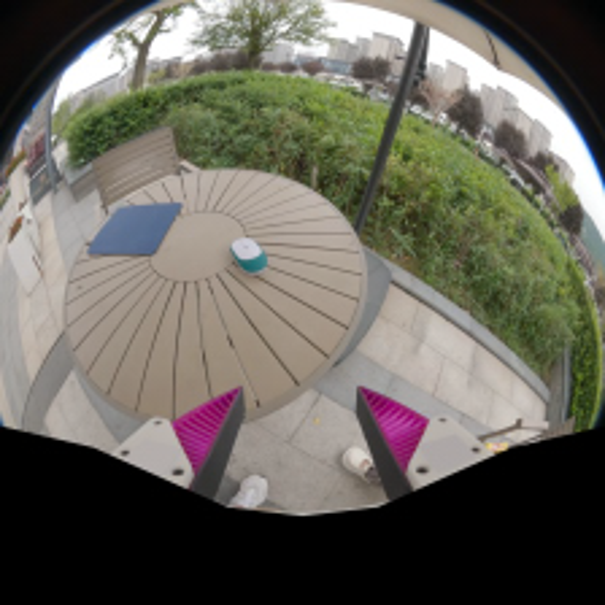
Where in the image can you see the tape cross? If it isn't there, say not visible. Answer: not visible
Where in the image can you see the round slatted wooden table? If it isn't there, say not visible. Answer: (190, 325)
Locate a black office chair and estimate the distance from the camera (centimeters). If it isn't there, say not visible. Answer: not visible
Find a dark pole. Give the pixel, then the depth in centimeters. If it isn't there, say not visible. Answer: (392, 130), 67.4 cm
